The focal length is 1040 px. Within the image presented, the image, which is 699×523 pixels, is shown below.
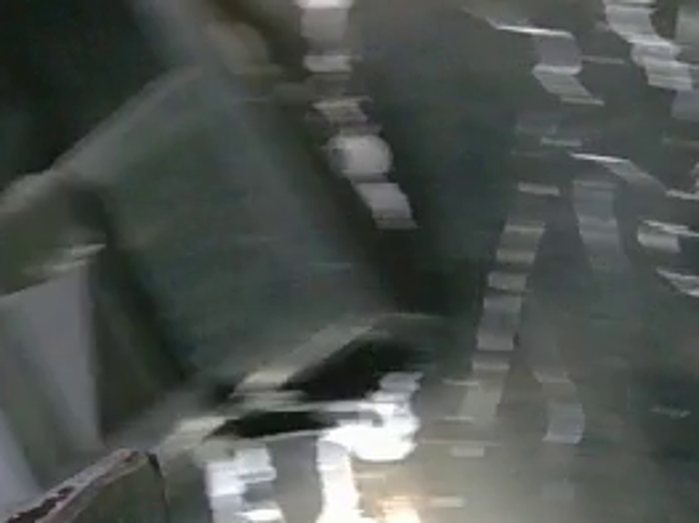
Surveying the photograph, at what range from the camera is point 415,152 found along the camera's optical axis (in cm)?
28.1

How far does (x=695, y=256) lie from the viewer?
9.73 inches

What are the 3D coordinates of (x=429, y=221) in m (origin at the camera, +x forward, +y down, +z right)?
(0.277, -0.010, 0.022)

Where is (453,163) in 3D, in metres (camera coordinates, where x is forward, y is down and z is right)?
(0.276, -0.026, 0.028)

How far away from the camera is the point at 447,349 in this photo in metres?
0.271

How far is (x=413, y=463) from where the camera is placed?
0.272 m

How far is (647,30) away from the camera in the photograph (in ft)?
0.848

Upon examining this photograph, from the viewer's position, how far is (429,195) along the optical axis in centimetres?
27.8

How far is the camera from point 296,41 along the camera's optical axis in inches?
11.76

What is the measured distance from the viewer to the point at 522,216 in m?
0.267

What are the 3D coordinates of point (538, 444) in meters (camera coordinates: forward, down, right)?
(0.258, 0.046, 0.048)

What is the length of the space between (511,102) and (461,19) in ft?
0.088

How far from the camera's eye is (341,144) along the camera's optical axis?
11.40 inches

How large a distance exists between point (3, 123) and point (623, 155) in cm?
15.1
